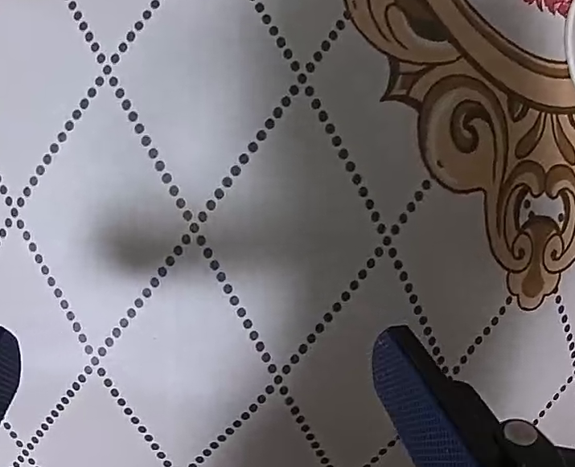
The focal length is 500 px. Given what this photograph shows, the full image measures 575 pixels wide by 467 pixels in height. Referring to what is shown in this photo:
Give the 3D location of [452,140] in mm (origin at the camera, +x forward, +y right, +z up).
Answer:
(162, 58, 31)

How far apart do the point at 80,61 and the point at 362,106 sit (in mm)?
98

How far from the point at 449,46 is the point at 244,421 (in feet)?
0.498

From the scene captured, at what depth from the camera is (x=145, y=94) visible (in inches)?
6.10

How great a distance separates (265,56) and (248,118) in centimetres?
2.2

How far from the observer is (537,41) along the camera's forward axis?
15.8 cm

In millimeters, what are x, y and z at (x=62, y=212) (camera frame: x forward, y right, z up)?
(159, -78, 7)

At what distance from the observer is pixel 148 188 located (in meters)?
0.159

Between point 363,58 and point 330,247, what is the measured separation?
0.064 m

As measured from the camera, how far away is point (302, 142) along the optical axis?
0.524 feet

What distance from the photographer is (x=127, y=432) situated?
0.556ft

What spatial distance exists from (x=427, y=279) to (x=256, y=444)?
0.284 ft

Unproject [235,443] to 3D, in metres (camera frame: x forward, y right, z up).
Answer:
(0.175, -0.017, -0.080)

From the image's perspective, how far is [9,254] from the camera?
16.1cm

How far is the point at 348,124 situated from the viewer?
6.29 inches

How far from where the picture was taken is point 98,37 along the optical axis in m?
0.152

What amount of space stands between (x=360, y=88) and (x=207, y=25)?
2.17 inches

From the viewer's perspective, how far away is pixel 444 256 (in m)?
0.168
